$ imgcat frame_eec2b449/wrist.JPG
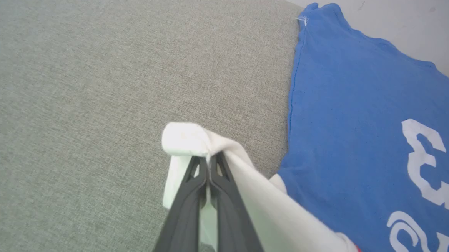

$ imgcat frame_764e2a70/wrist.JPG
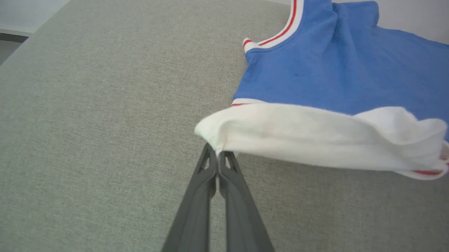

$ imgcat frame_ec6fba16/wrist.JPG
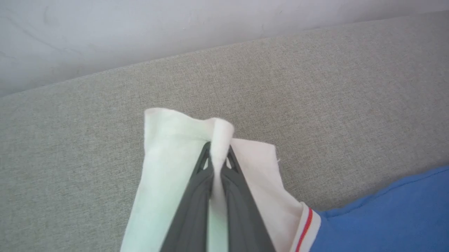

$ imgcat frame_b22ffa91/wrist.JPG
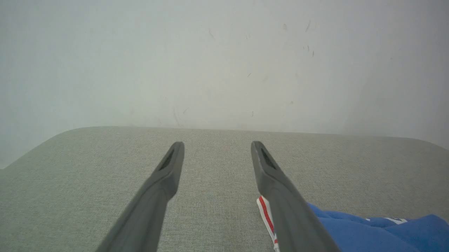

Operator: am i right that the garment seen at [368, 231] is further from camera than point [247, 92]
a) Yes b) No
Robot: b
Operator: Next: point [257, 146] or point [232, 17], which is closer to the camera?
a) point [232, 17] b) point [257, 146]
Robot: b
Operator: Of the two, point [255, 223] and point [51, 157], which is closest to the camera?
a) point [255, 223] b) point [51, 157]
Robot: a
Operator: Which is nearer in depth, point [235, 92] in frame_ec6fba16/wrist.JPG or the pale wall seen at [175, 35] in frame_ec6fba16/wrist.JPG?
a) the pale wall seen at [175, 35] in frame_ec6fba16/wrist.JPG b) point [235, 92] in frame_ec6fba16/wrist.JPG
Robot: b
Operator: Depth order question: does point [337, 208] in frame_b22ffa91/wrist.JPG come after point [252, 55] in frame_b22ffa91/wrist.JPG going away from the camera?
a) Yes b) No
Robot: b
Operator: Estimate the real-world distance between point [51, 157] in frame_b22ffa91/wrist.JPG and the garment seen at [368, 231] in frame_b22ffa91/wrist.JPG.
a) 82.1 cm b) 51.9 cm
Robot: b
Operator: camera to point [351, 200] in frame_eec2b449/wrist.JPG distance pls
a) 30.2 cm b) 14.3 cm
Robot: b
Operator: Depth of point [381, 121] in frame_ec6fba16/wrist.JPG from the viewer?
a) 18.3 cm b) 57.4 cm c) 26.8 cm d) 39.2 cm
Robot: a
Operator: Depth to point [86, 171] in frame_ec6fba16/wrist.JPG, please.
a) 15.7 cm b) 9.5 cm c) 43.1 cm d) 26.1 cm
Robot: a
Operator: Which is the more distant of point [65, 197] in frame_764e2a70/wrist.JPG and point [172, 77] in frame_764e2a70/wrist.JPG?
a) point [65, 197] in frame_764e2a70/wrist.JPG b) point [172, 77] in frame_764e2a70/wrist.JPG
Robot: b
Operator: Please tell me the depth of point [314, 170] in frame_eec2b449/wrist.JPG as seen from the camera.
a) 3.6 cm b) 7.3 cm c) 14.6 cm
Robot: c
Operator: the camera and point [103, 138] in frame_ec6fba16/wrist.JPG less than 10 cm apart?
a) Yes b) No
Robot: b
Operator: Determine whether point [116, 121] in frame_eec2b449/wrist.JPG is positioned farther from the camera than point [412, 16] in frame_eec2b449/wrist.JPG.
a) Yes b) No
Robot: b
